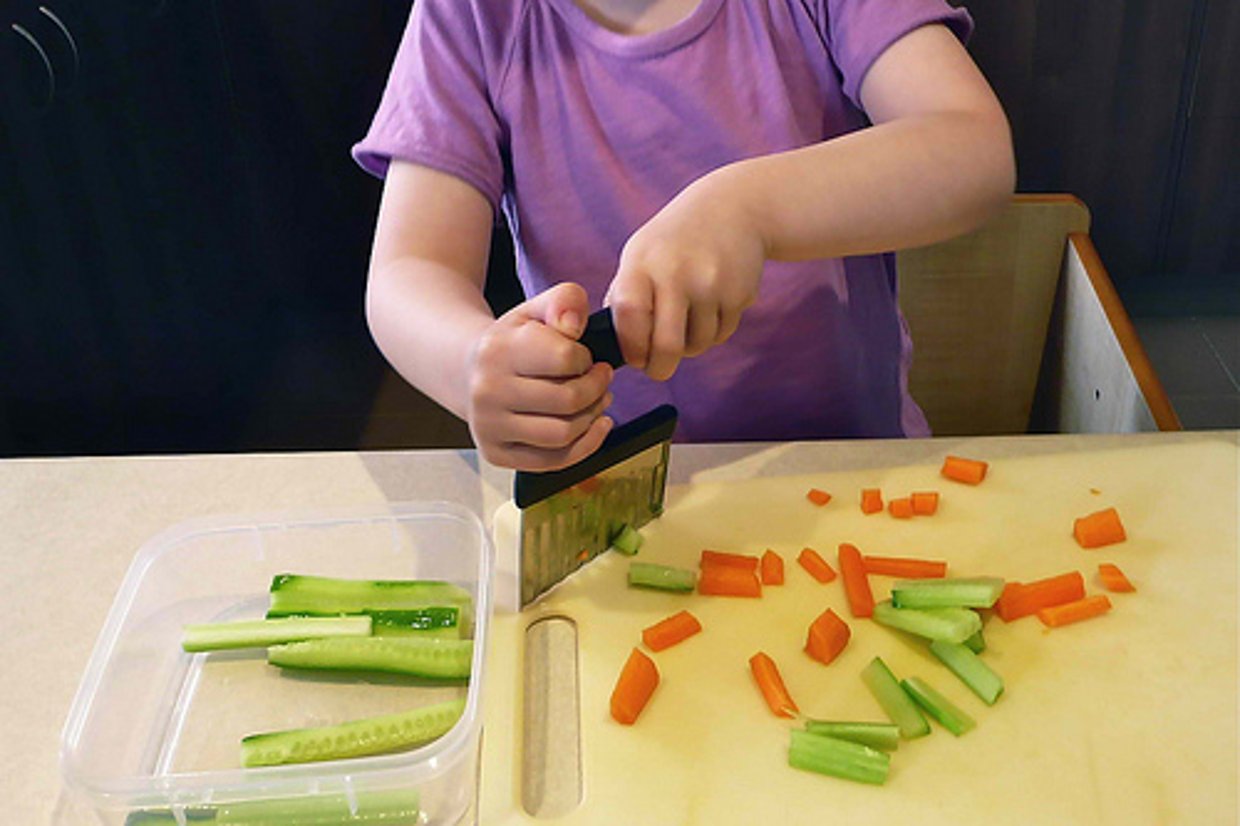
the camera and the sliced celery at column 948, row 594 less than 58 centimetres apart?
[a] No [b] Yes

[a]

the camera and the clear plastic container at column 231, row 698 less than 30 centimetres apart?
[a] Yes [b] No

[b]

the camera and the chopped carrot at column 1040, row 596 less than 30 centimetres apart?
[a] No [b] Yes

[a]

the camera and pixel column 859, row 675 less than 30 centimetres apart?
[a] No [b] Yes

[a]

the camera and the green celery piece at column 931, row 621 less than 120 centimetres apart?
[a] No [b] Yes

[b]

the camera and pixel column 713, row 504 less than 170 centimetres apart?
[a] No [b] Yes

[b]

